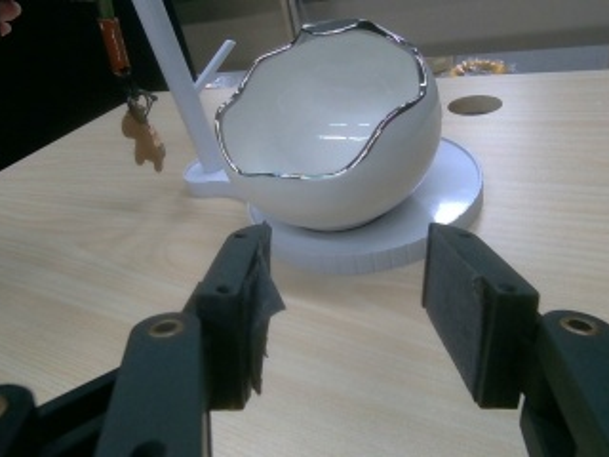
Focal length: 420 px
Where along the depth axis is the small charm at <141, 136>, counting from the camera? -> about 0.325 metres
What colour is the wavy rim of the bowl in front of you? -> The wavy rim is a shiny silver colour.
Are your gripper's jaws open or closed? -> Open
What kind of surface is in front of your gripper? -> It is a light wood-grain tabletop.
